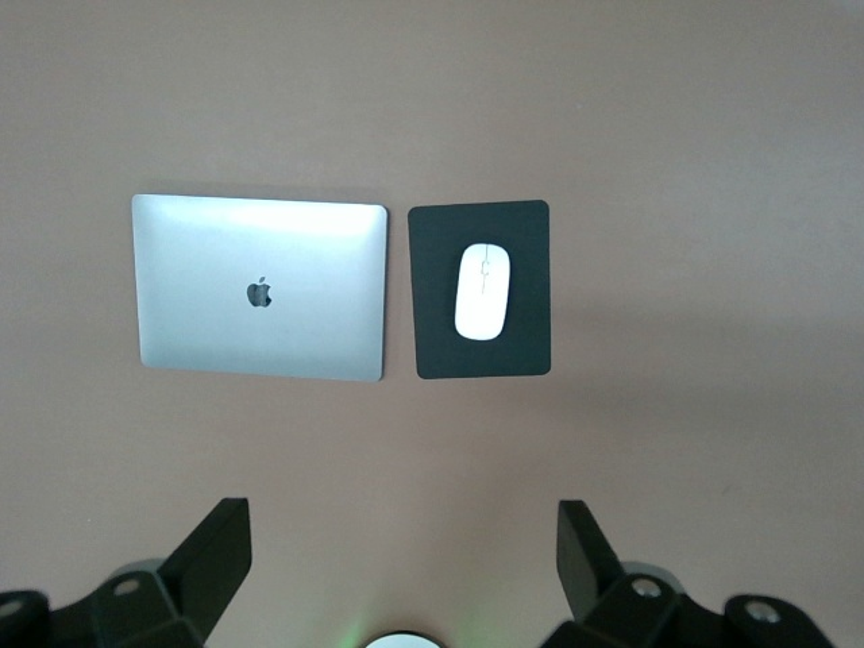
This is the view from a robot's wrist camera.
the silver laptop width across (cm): 21.1
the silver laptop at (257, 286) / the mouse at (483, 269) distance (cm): 27.2
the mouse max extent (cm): 11.2
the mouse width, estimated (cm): 5.8
